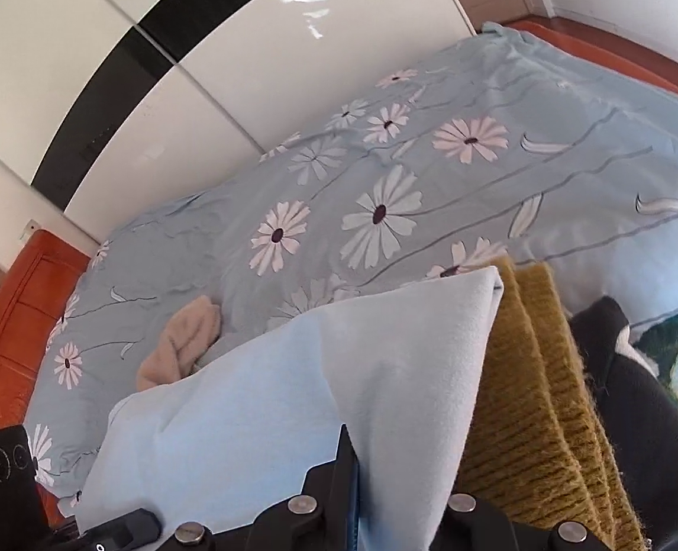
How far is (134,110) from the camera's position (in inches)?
48.88

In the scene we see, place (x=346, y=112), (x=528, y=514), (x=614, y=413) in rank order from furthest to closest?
(x=346, y=112)
(x=614, y=413)
(x=528, y=514)

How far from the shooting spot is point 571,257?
1.037ft

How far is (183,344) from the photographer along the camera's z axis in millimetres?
705

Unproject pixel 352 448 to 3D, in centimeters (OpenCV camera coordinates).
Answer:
(0.3, 5.1, 10.0)

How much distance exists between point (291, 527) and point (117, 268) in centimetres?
146.1

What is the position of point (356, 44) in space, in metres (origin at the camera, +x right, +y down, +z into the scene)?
(0.043, -0.916, 1.230)

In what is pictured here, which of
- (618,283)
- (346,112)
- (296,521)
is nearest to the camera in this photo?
(296,521)

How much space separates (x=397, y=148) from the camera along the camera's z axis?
69.6cm

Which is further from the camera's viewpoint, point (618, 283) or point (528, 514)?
point (618, 283)

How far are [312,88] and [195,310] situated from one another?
1.030 meters

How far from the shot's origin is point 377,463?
0.299ft

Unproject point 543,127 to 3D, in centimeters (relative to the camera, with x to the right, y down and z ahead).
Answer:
(31.1, -25.0, 48.1)

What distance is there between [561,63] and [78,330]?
158.7cm

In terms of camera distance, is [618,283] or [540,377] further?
[618,283]

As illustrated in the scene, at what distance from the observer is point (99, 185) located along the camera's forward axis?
4.621ft

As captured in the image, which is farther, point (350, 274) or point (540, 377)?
point (350, 274)

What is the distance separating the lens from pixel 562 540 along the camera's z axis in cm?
5.0

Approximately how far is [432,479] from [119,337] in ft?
4.135

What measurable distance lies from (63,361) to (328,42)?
148.0 centimetres

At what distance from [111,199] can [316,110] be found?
101.2 centimetres

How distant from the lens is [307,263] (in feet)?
2.121

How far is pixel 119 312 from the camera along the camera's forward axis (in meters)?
1.119
